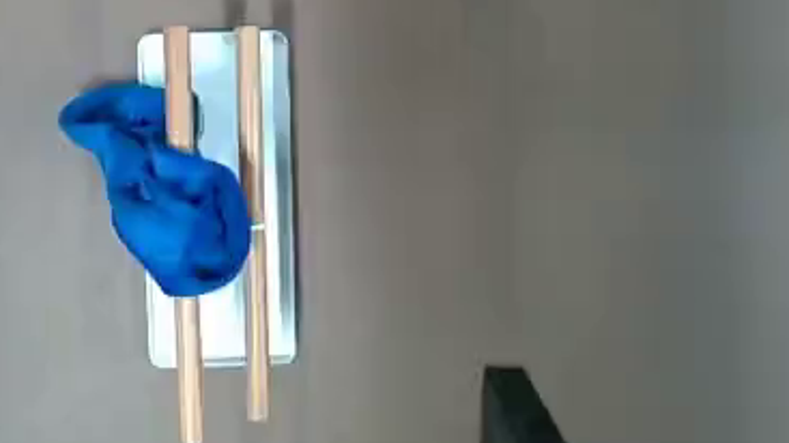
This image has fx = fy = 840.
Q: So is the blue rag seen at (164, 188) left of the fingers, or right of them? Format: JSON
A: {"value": "left"}
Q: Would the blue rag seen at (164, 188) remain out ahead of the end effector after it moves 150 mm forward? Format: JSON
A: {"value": true}
